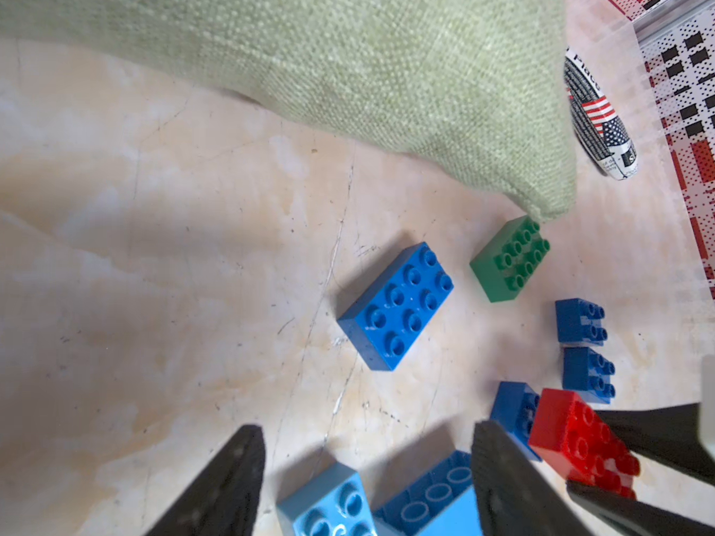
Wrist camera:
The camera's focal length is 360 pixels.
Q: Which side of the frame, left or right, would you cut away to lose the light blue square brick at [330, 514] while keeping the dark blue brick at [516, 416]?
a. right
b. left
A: b.
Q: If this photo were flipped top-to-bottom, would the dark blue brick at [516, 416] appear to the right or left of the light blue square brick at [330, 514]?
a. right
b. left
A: a.
